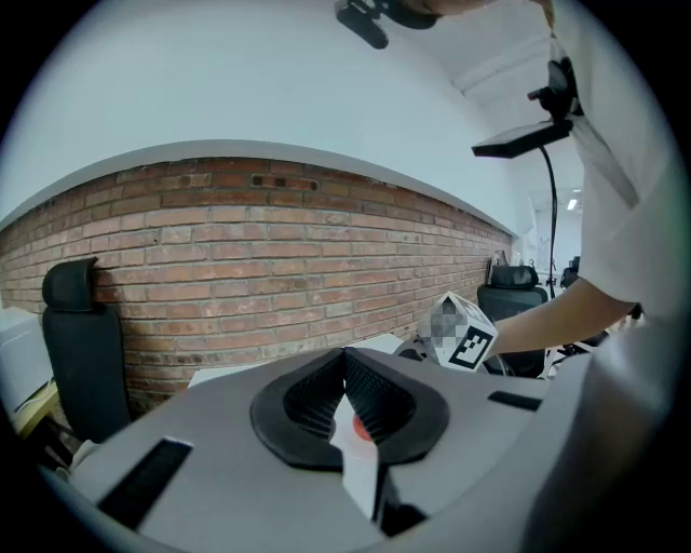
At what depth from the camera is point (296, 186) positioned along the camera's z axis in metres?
0.519

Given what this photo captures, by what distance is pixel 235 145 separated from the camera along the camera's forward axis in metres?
0.324

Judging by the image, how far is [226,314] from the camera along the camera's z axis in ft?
1.503

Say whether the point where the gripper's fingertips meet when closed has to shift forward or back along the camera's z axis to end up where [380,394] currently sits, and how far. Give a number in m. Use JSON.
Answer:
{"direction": "back", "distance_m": 0.038}

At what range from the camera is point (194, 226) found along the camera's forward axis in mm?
393

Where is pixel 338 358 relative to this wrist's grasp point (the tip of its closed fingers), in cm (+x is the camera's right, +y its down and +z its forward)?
(-1.1, 0.0, -1.3)

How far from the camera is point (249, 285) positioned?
1.599ft

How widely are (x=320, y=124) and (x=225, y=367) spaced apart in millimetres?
861

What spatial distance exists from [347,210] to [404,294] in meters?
0.483

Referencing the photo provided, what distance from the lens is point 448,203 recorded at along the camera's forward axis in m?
0.827

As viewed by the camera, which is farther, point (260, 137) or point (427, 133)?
point (427, 133)

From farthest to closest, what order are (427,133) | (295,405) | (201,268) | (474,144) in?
(474,144), (427,133), (201,268), (295,405)

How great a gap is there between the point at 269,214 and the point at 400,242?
56.9cm

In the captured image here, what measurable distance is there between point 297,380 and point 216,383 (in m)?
0.043

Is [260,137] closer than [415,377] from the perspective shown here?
No

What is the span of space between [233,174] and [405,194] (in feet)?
2.411

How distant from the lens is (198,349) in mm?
416

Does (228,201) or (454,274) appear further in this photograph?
(454,274)

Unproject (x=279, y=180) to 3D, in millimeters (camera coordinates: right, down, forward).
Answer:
(-220, -317, 491)

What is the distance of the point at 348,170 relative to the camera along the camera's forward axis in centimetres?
53.1

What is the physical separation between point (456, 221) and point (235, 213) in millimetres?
1235

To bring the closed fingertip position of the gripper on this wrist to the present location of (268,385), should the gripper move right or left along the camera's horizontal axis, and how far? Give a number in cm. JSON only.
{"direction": "left", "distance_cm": 4.5}

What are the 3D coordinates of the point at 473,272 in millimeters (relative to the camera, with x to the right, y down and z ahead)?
(1065, -10, 1135)

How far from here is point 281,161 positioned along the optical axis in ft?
1.583

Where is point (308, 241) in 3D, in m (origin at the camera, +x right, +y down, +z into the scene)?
(-0.124, -0.114, 0.558)

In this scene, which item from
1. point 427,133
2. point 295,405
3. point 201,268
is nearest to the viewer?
point 295,405

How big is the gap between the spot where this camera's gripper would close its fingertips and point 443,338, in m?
0.141
